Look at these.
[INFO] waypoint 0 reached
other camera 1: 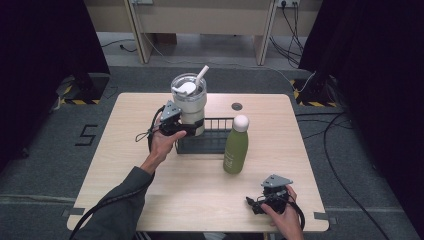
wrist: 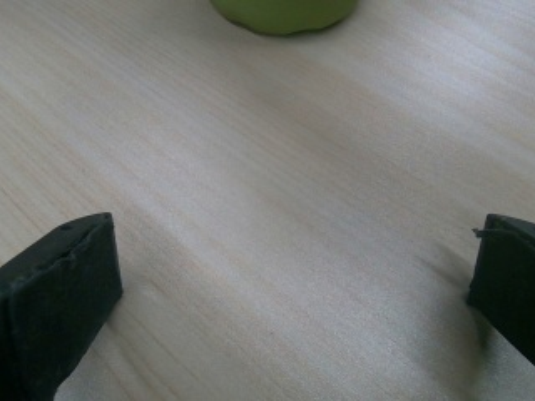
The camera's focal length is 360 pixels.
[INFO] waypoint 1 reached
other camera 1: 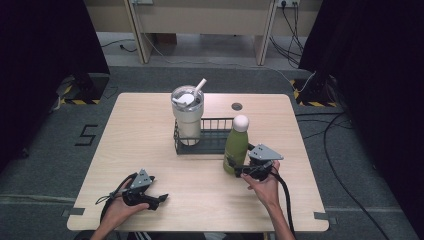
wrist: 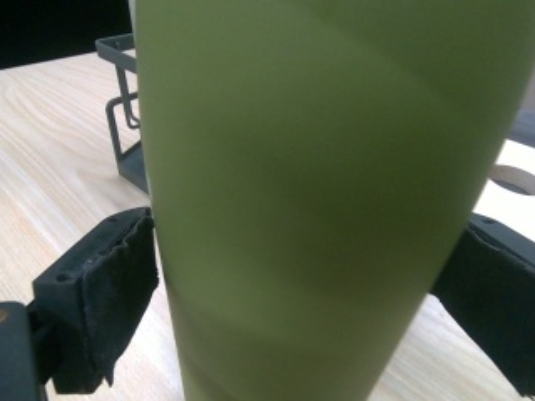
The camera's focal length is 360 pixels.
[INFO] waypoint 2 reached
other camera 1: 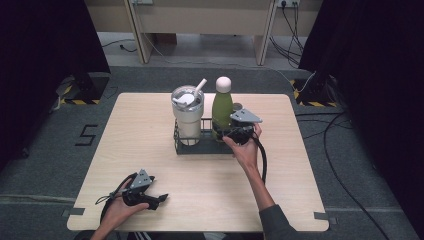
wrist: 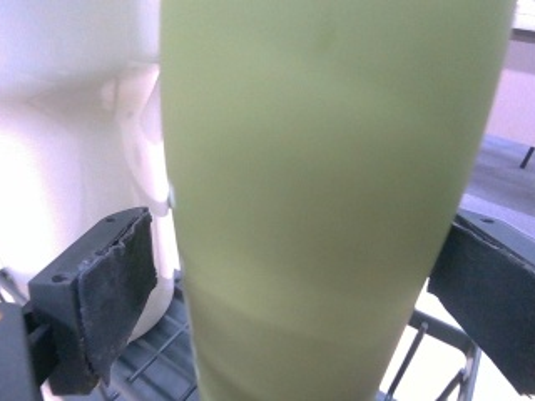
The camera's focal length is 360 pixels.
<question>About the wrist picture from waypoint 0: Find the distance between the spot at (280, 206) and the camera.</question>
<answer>4.3 inches</answer>
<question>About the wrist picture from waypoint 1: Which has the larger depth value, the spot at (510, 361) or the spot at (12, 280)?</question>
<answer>the spot at (12, 280)</answer>
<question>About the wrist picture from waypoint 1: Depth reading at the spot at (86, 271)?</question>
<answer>2.5 inches</answer>
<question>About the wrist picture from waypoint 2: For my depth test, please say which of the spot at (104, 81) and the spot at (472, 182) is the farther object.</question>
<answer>the spot at (472, 182)</answer>
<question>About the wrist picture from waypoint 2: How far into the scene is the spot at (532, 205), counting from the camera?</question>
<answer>63.3 inches</answer>
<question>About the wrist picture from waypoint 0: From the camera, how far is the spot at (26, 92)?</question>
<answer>5.0 inches</answer>
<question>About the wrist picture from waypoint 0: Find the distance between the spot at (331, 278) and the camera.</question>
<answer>3.9 inches</answer>
